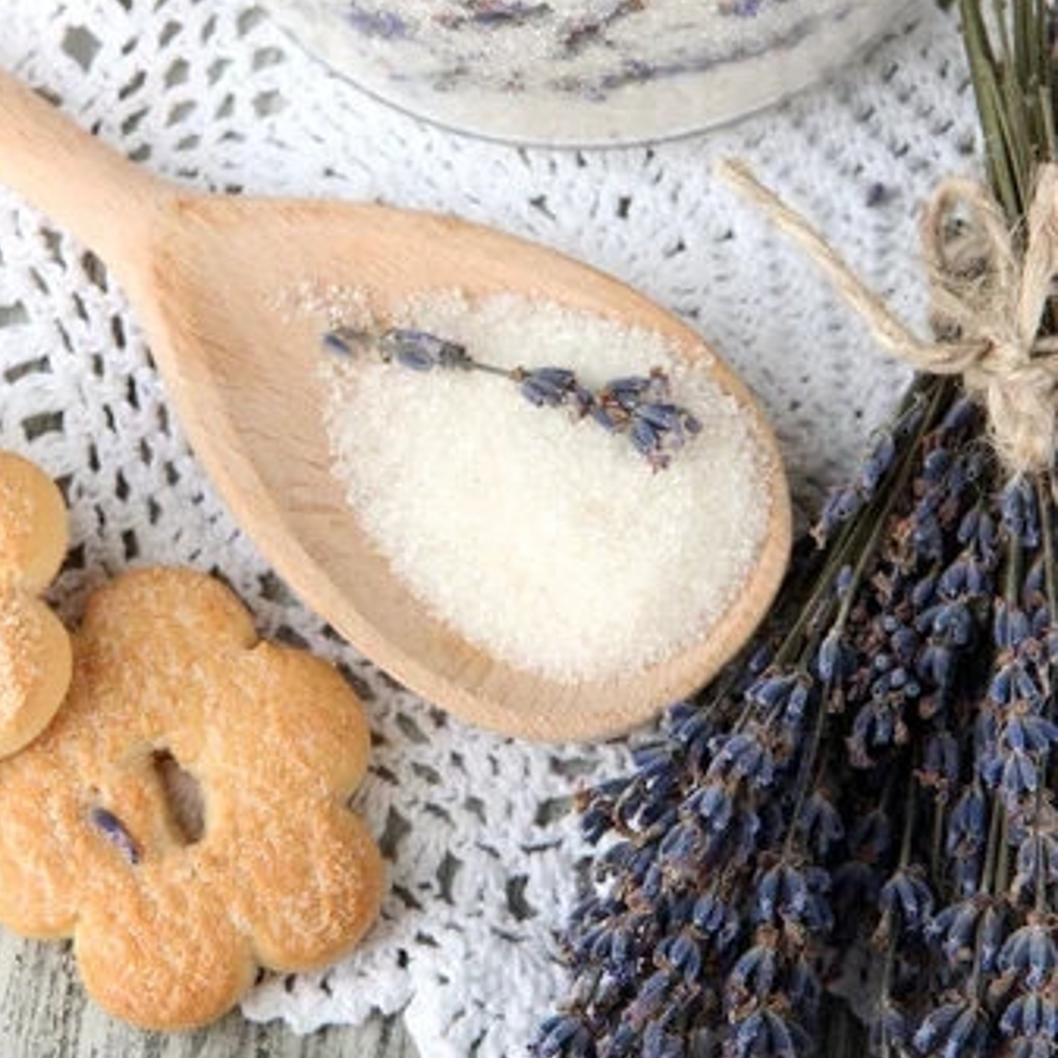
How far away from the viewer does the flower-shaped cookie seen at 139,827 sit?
About 421 mm.
